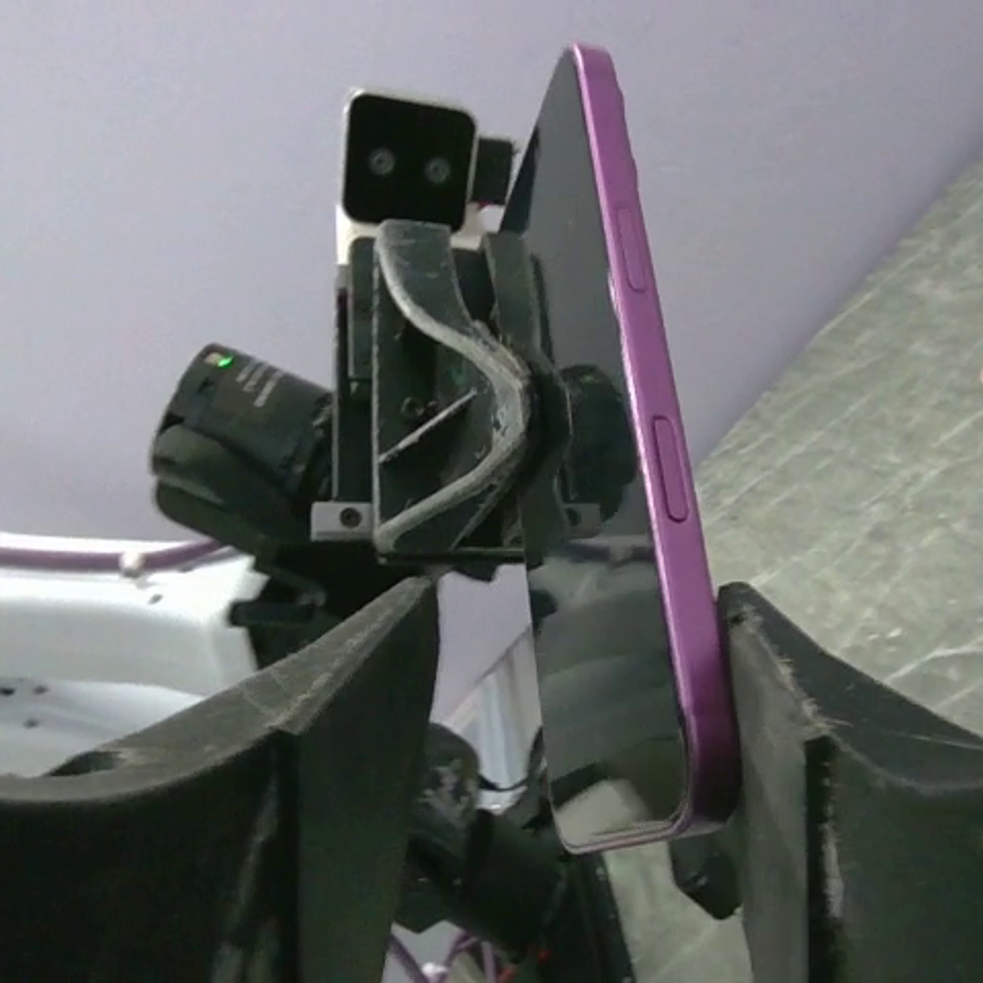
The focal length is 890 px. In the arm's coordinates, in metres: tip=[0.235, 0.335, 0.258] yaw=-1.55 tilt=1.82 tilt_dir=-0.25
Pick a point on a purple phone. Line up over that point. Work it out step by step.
Purple phone: pixel (642, 756)
Where the gripper would land: (596, 613)
Offset right in the picture ≈ -0.001 m
Offset up in the picture ≈ -0.025 m
Picture right, in the arm's axes = (cos(yaw), sin(yaw)) = (cos(-1.55), sin(-1.55)) = (0.021, -1.000)
Picture up, in the arm's axes = (-sin(yaw), cos(yaw)) = (1.000, 0.021)
Move = offset right * picture right + offset up * picture up = -0.001 * (0.021, -1.000) + (-0.025) * (1.000, 0.021) = (-0.025, 0.000) m
New position = tip + move = (0.235, 0.335) + (-0.025, 0.000) = (0.210, 0.335) m
Distance to move = sqrt((-0.025)^2 + 0.000^2) = 0.025 m
Lined up before moving (within 0.02 m)? 0.025 >= 0.02, so no
